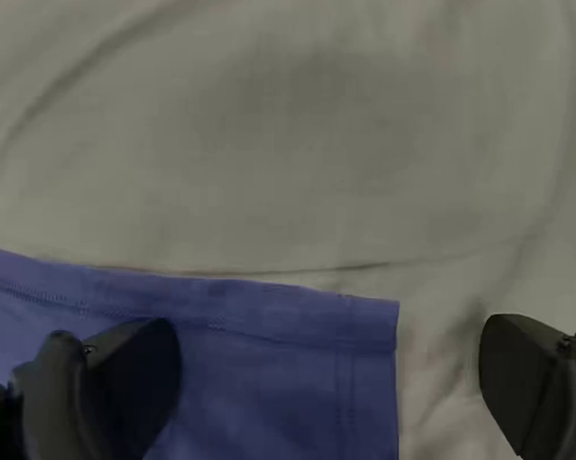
What's the range from the camera to the spot at <508, 111>? Use a full sentence.
Along the camera's viewing axis, the spot at <508, 111> is 10.9 centimetres out.

So how far away from us is the spot at <227, 156> in this picture? Use a full sentence.
Measured from the camera, the spot at <227, 156> is 10.9 centimetres away.

Tell me how far into the scene the spot at <138, 22> sits, measured from the camera. Use a full sentence.
The spot at <138, 22> sits 12.7 centimetres from the camera.

